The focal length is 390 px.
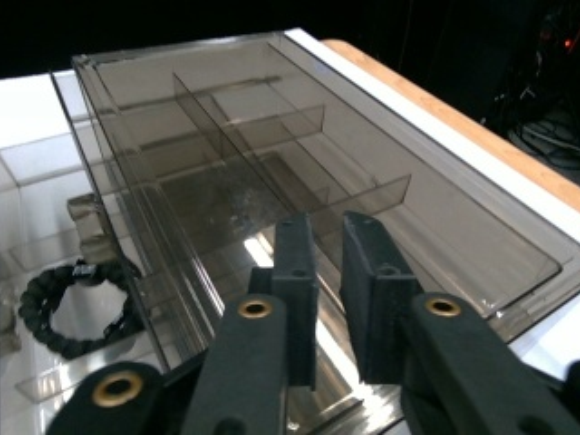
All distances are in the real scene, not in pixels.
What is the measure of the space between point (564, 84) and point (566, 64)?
0.289 feet

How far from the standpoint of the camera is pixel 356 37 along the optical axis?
1293 mm

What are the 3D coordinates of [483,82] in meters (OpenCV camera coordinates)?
(0.730, -0.511, 1.476)

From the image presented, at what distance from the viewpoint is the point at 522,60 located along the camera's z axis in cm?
149.7

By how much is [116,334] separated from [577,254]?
203 millimetres

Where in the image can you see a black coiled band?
[77, 305]

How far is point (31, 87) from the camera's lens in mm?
389

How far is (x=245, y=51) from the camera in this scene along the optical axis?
0.26 metres

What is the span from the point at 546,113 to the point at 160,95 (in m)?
2.05

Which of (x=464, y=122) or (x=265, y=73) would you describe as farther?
(x=464, y=122)

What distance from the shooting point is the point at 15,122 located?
34.5 cm

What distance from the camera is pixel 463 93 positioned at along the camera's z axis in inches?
60.87

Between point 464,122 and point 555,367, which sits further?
point 464,122

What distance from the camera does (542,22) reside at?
1.44 m

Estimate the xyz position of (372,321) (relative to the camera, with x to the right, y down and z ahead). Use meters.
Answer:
(0.017, 0.021, 0.079)

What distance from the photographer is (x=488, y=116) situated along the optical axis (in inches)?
61.15

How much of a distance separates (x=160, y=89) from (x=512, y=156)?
325 mm
